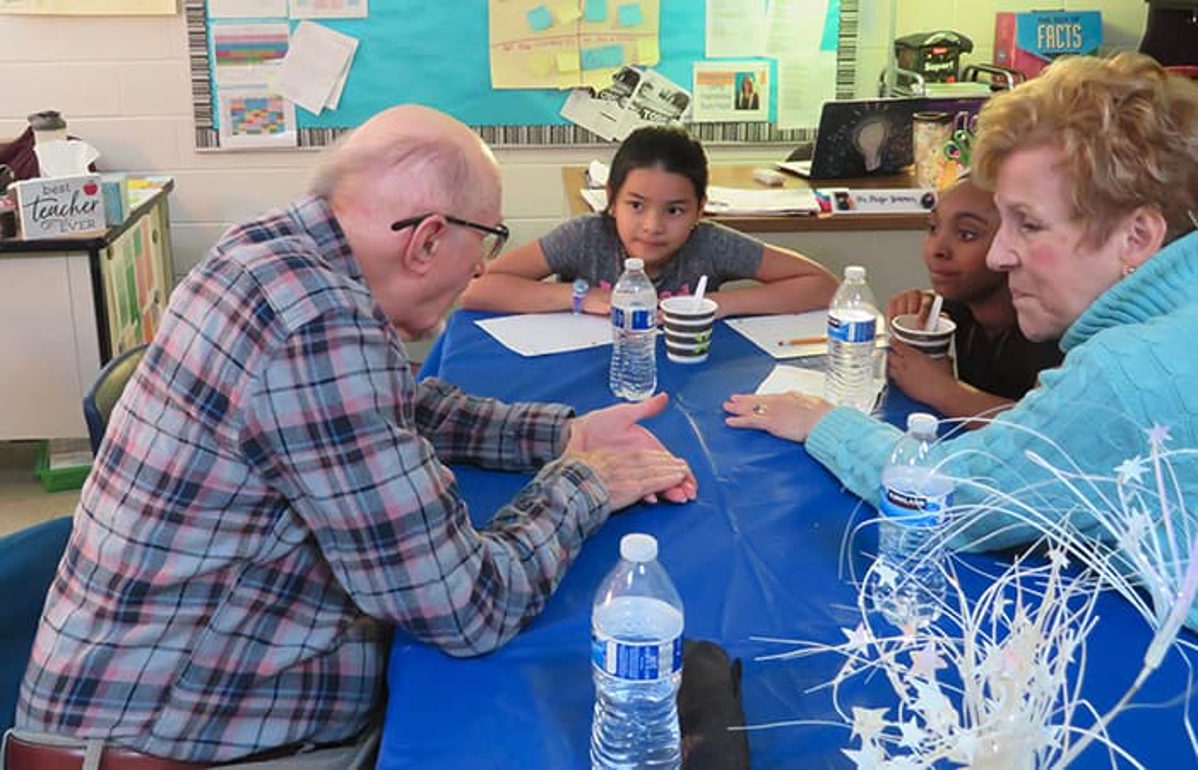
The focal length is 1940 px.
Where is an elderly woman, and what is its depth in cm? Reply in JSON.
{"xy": [1073, 290], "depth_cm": 200.1}
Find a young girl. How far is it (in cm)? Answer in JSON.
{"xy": [658, 240], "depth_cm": 292.7}
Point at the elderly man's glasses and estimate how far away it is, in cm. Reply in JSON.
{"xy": [486, 230], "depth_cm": 189.8}
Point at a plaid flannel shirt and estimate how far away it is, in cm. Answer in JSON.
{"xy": [290, 517], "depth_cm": 176.0}
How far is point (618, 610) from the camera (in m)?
1.673
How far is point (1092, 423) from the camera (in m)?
1.806
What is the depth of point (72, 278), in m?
3.452
